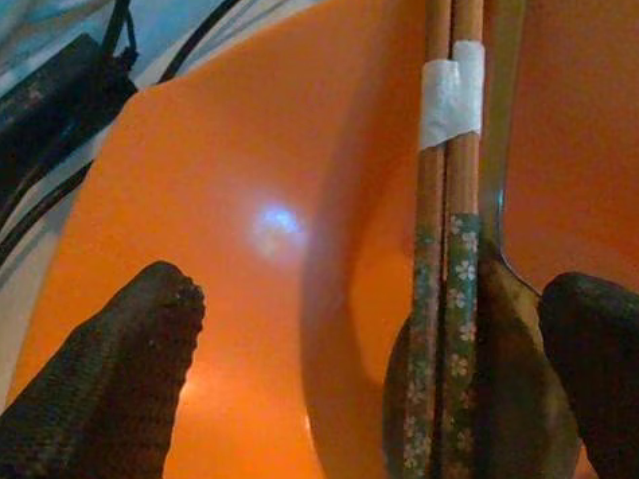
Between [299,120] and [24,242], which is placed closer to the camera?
[299,120]

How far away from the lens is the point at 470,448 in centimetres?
9.9

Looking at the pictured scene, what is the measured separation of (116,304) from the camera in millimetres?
83

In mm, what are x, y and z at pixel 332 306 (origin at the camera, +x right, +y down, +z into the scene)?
(4, 21, 164)

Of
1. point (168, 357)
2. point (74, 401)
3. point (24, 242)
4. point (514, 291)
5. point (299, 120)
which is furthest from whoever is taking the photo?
point (24, 242)

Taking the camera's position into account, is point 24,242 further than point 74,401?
Yes

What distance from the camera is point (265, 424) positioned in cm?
15.0

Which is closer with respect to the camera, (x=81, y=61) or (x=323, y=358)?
(x=323, y=358)

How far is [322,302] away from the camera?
165 mm

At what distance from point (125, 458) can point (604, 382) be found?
0.224 ft

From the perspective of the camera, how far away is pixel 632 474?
7.2 centimetres

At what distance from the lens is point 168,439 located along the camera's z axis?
85mm

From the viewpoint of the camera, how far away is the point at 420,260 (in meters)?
0.11

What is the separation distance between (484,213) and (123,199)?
0.10 metres

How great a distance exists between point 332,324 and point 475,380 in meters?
0.07

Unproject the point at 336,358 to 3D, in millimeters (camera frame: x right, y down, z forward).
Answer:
(5, 36, 160)

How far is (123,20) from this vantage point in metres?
0.30

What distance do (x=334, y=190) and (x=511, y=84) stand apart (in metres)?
0.06

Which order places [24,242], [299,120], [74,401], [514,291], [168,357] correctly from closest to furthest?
[74,401] → [168,357] → [514,291] → [299,120] → [24,242]

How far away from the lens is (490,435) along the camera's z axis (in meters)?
0.10

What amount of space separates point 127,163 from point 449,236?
0.09 meters

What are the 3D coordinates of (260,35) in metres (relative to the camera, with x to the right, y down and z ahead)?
(-0.016, -0.054, 0.147)

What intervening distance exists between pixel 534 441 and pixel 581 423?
1.3cm
